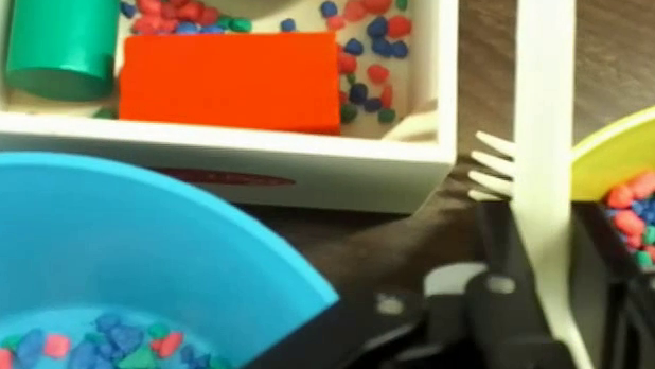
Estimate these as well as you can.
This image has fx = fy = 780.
Which one is farther, camera-wise: the white spoon near (548,16) or the point at (233,335)? Reply in plain English.
Of the pair the white spoon near (548,16) and the point at (233,335), the one farther out is the point at (233,335).
More than 10 cm between the camera and the point at (630,135)? (Y/N)
Y
Which is farther from the spot the photo was taken from, the point at (530,205) or the point at (464,110)? Reply in plain English.
Between the point at (530,205) and the point at (464,110), the object deeper in the scene is the point at (464,110).
Give the depth of the point at (639,46) relative to the camera. In cm, please. Reply in plain English.
The camera is separated from the point at (639,46) by 26.5 cm.
